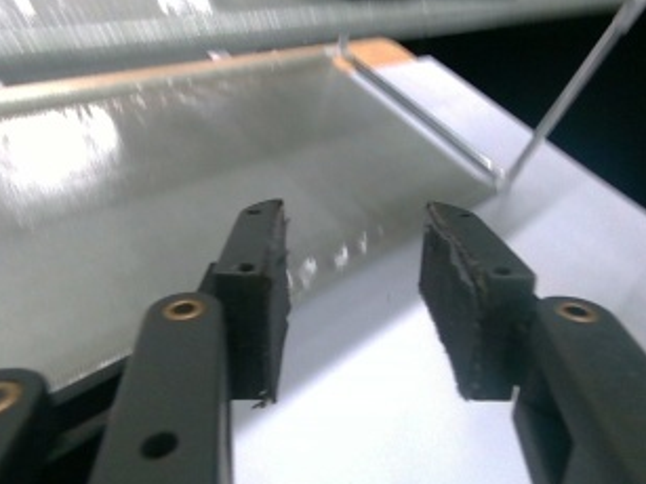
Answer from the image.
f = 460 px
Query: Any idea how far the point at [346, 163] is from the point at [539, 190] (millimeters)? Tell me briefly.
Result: Roughly 214 mm in a straight line.
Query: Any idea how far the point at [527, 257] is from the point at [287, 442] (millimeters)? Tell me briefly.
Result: Roughly 266 mm in a straight line.
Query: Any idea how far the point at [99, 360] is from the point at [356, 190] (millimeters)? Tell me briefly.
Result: Roughly 237 mm in a straight line.
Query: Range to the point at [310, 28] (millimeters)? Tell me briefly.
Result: The camera is 144 mm from the point at [310, 28].
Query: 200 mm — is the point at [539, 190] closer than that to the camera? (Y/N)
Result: N
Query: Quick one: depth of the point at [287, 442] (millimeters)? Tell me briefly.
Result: 239 mm or so.
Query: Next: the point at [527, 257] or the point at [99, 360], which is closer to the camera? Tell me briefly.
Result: Looks like the point at [99, 360].
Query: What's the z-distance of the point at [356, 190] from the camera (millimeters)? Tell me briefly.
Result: It's roughly 393 mm from the lens.
